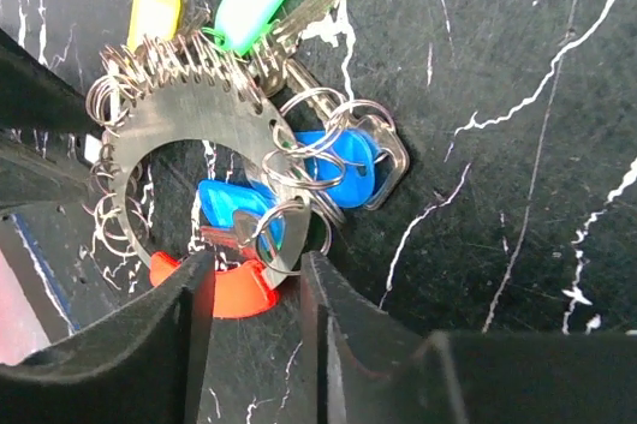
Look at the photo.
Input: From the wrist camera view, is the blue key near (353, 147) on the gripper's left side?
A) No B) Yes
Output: A) No
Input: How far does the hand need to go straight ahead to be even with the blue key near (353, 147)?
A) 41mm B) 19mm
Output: B) 19mm
